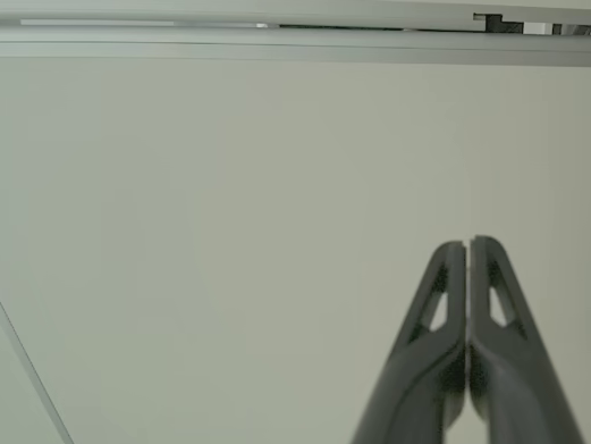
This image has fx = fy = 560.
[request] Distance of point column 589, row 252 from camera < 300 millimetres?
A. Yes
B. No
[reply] B.
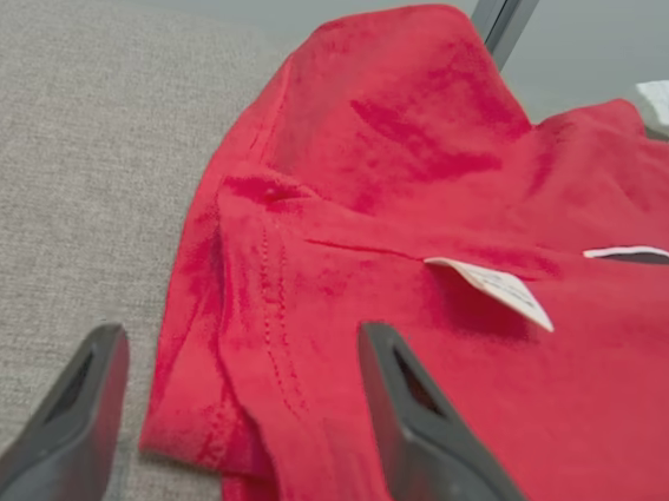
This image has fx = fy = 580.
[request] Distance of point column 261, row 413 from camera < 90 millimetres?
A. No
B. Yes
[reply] A.
